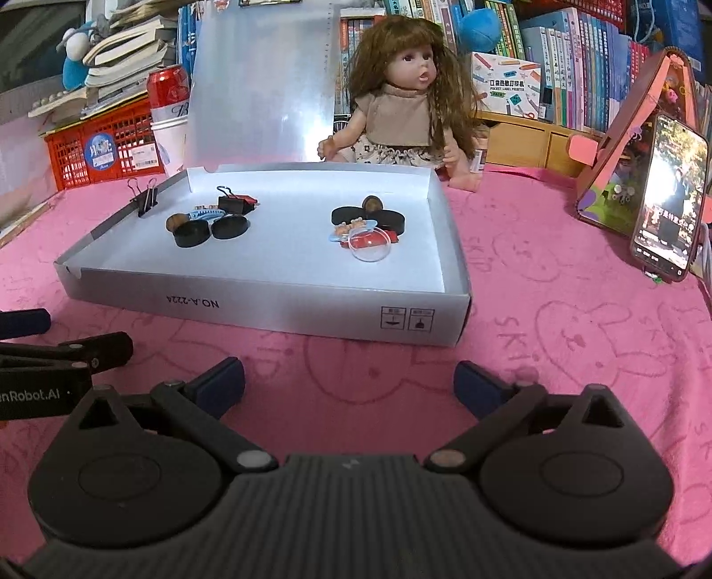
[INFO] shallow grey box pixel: (x=267, y=307)
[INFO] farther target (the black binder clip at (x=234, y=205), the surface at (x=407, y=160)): the surface at (x=407, y=160)
